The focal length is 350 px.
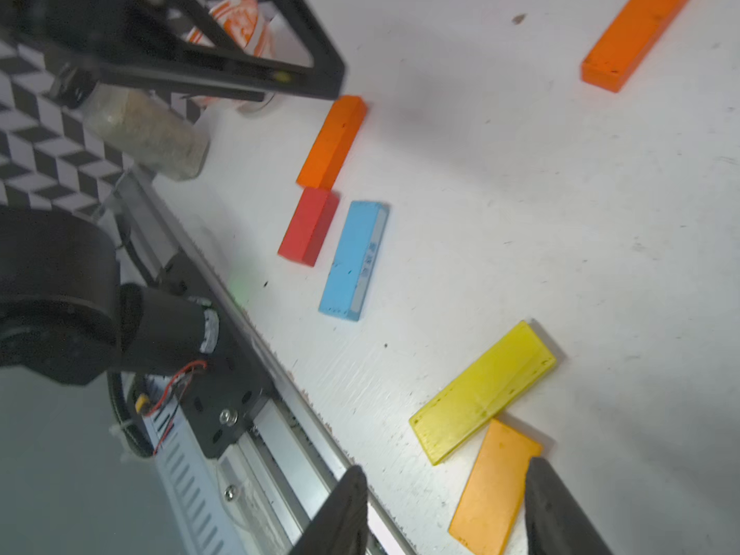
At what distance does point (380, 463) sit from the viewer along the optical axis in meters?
0.212

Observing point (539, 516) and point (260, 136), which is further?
point (260, 136)

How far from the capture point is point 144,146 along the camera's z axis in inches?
15.18

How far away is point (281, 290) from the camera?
11.73 inches

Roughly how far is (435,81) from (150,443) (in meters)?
0.367

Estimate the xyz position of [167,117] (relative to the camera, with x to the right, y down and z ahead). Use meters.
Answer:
(-0.203, -0.153, 0.392)

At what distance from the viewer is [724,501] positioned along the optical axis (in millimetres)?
130

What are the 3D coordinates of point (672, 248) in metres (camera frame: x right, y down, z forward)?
(0.163, -0.015, 0.168)

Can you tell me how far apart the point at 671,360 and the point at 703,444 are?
0.036 m

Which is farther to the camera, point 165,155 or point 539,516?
point 165,155

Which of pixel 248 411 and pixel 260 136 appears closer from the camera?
pixel 248 411

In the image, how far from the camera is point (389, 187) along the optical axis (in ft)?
0.911

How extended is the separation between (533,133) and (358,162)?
0.465 feet

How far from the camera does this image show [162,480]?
293mm

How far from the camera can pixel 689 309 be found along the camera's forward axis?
156 millimetres

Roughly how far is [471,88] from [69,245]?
0.934 ft

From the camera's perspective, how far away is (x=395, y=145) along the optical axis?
289 mm
